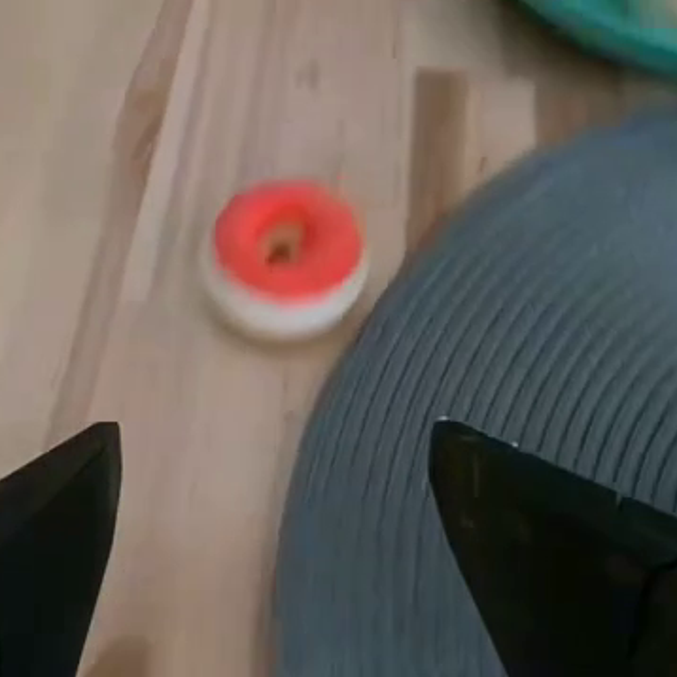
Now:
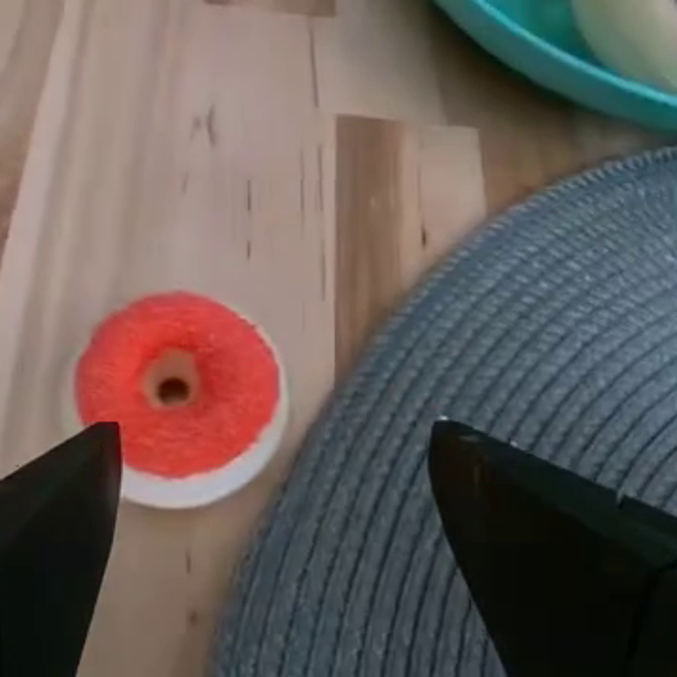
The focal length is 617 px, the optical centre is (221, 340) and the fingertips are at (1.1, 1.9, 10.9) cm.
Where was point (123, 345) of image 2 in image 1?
[248, 213]
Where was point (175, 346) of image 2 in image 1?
[285, 218]
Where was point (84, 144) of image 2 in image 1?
[213, 86]
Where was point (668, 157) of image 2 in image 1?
out of view
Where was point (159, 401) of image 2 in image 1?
[271, 256]
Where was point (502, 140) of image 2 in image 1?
[554, 91]
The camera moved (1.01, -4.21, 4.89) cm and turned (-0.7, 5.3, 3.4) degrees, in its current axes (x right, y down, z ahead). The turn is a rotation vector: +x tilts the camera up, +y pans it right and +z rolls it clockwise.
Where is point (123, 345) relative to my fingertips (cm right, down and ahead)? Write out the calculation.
Same point in image 1: (248, 213)
Lens distortion: small
Without the rotation = (248, 213) rotated by (0.7, -5.3, -3.4) degrees = (183, 205)
Disparity in y = 205 - 345 = -140 px
Pixels from centre = 205 - 340 = -135 px
Depth = (focal length * move down - pixels from centre * move ahead) / disparity = (617 * (-4.21) - (-135) * 4.89) / (-140) = (-2597.57 - (-660.15)) / (-140) = -1937.42 / (-140) = 13.8 cm
Right of the camera = (x - centre x) * depth / focal length = (123 - 221) * 13.8 / 617 = -2.2 cm
Down from the camera = (y - centre y) * depth / focal length = (345 - 340) * 13.8 / 617 = 0.1 cm
Offset = (right, down, depth) - fingertips = (-2.2, 0.1, 13.8) - (1.1, 1.9, 10.9) = (-3.3, -1.8, 2.9) cm
Is that point where the fingertips would close? no
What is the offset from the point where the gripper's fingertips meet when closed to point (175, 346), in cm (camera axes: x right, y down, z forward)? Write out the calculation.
Same point in image 1: (285, 218)
Lens distortion: small
Without the rotation = (285, 218) rotated by (0.7, -5.3, -3.4) degrees = (220, 209)
Disparity in y = 209 - 346 = -137 px
Pixels from centre = 209 - 340 = -131 px
Depth = (focal length * move down - pixels from centre * move ahead) / disparity = (617 * (-4.21) - (-131) * 4.89) / (-137) = (-2597.57 - (-640.59)) / (-137) = -1956.98 / (-137) = 14.3 cm
Right of the camera = (x - centre x) * depth / focal length = (175 - 221) * 14.3 / 617 = -1.1 cm
Down from the camera = (y - centre y) * depth / focal length = (346 - 340) * 14.3 / 617 = 0.1 cm
Offset = (right, down, depth) - fingertips = (-1.1, 0.1, 14.3) - (1.1, 1.9, 10.9) = (-2.2, -1.8, 3.4) cm
Is that point where the fingertips would close? no
